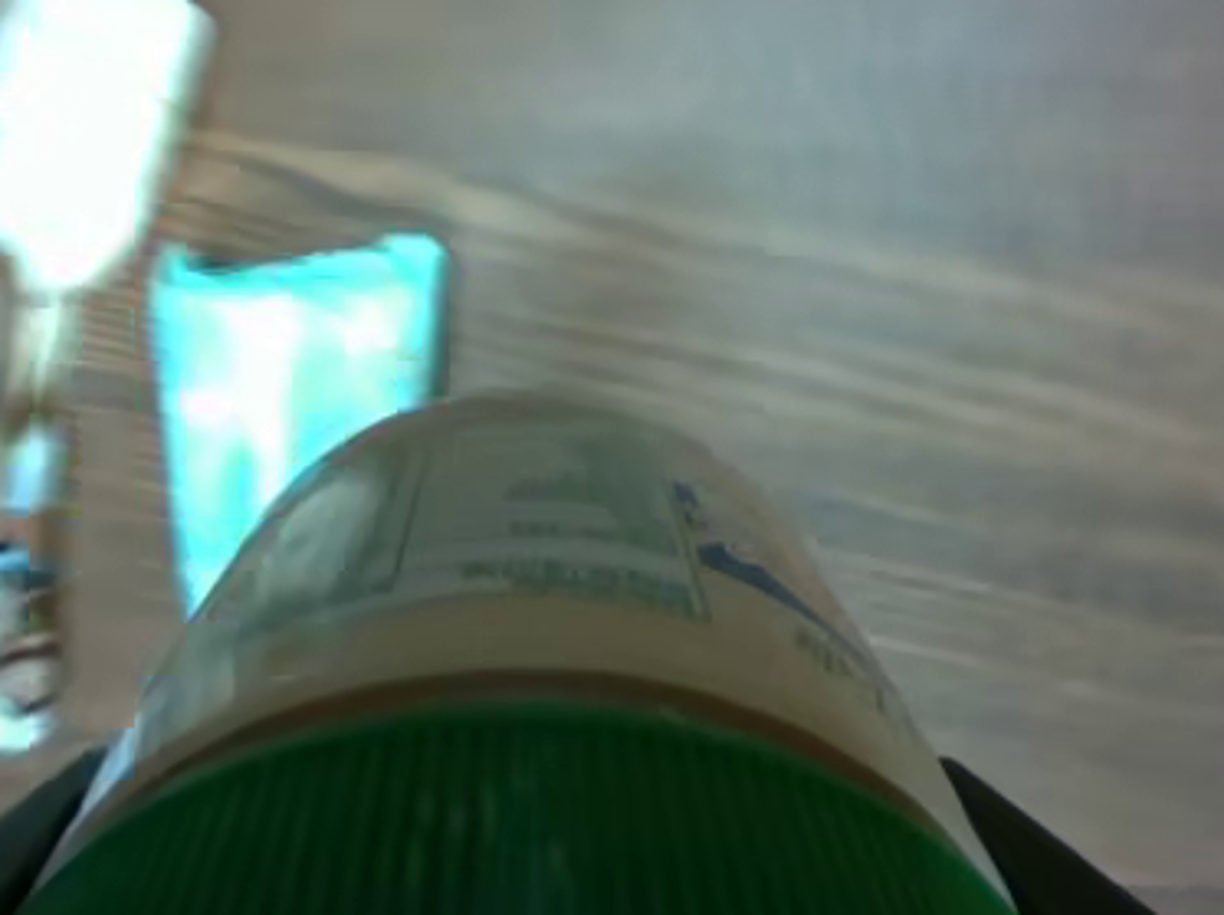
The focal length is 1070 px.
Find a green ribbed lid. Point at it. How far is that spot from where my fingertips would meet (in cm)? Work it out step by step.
Where the fingertips would meet: pixel (543, 812), depth ~ 9.5 cm
Green ribbed lid: pixel (464, 857), depth ~ 5.6 cm
Ahead = object depth - fingertip depth = 5.6 - 9.5 = -3.9 cm
Right of the fingertips ~ -0.4 cm
Down from the fingertips ~ -1.2 cm
Distance = sqrt(ahead**2 + right**2 + down**2) = sqrt((-3.9)**2 + (-0.4)**2 + (-1.2)**2) = 4.1 cm
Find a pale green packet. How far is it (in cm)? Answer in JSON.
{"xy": [296, 342], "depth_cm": 26.8}
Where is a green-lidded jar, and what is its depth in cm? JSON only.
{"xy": [523, 772], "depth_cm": 6.0}
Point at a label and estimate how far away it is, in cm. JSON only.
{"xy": [523, 536], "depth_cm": 8.2}
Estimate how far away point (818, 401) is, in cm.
28.7
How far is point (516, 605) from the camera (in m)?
0.074
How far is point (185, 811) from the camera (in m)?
0.063
